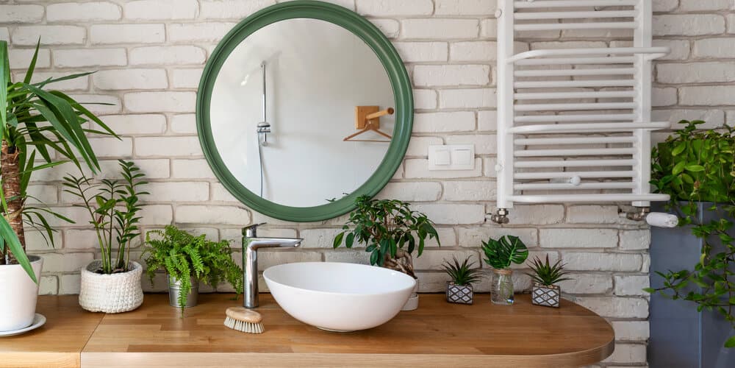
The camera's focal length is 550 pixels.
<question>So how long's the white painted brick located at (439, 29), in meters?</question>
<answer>Best guess, 0.25 metres.</answer>
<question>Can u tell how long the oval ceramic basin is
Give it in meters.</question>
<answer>0.35 metres, roughly.</answer>
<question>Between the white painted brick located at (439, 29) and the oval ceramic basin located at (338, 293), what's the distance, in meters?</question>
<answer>It comes to 0.93 metres.</answer>
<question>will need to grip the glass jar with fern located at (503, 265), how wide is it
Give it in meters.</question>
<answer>My estimate is 0.11 metres.</answer>
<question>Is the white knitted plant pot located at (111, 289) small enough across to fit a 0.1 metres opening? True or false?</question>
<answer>false</answer>
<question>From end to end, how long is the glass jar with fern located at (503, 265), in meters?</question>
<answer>About 0.21 metres.</answer>
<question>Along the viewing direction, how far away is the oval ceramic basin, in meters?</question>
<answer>The oval ceramic basin sits about 1.37 metres away.</answer>
